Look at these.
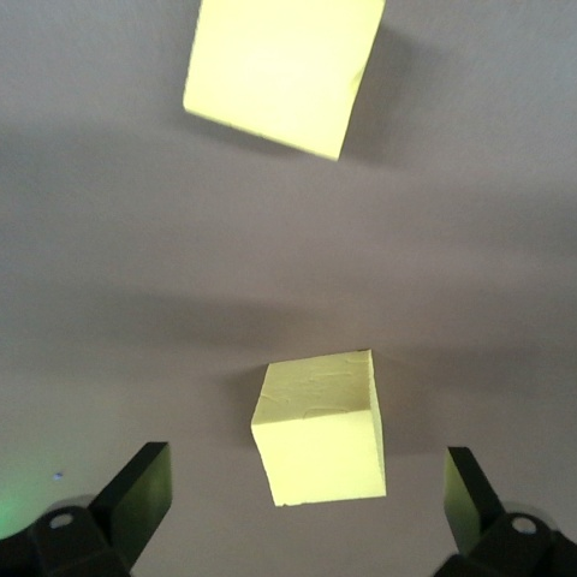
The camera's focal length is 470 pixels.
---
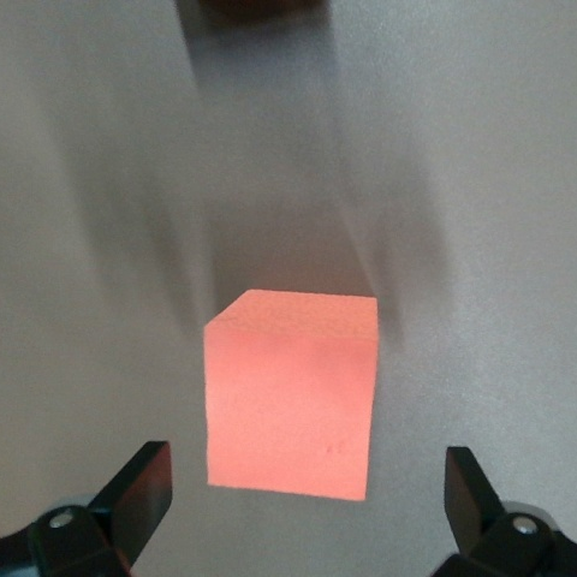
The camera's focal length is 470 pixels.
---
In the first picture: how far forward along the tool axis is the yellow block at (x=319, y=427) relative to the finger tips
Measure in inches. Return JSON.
{"estimate_in": 2.9}

